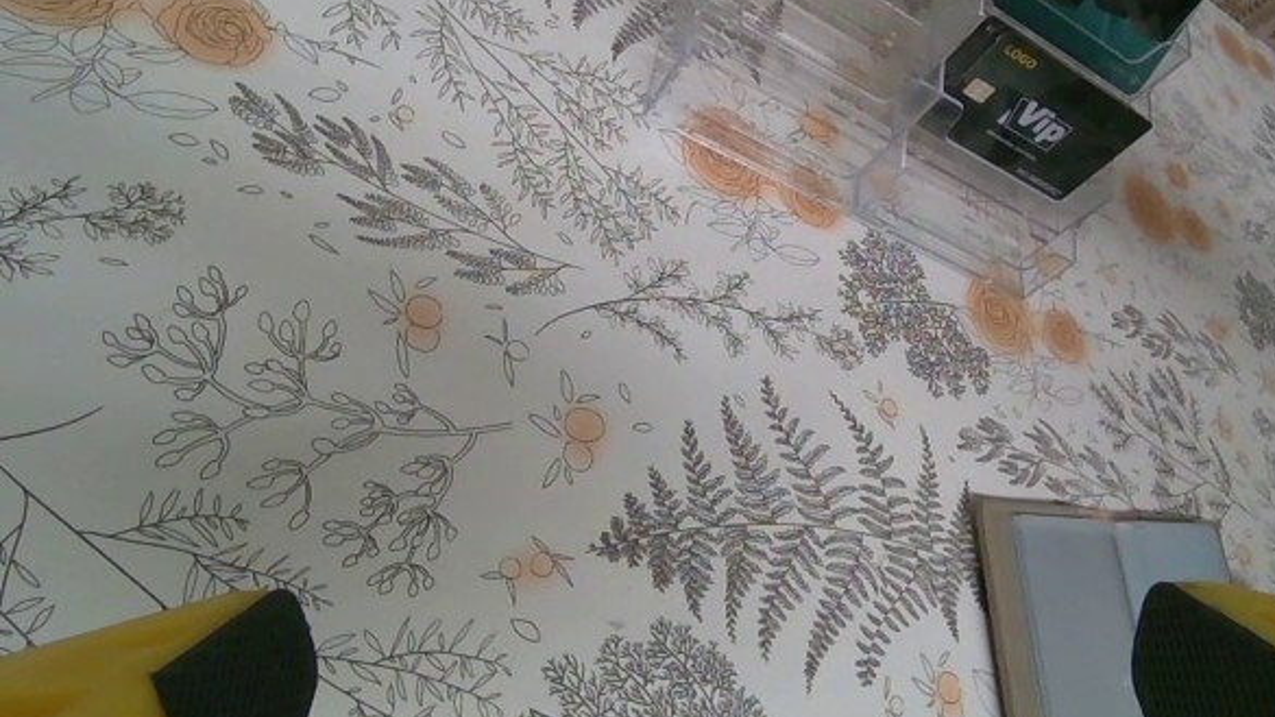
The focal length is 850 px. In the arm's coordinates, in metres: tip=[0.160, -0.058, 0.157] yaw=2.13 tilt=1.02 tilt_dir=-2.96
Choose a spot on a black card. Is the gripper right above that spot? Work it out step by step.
Black card: at (1034, 118)
Going straight down, the gripper lands at: (410, 685)
Offset right in the image ≈ 0.207 m
Offset up in the image ≈ 0.216 m
Image right, in the arm's axes = (cos(yaw), sin(yaw)) = (cos(2.13), sin(2.13)) = (-0.531, 0.848)
Image up, in the arm's axes = (-sin(yaw), cos(yaw)) = (-0.848, -0.531)
Move = offset right × image right + offset up × image up = 0.207 × (-0.531, 0.848) + 0.216 × (-0.848, -0.531) = (-0.293, 0.061) m
Target = tip + move = (0.160, -0.058) + (-0.293, 0.061) = (-0.133, 0.003) m
Distance to move = √((-0.293)² + 0.061²) = 0.299 m
Lined up (within 0.02 m)? 0.299 ≥ 0.02, so no
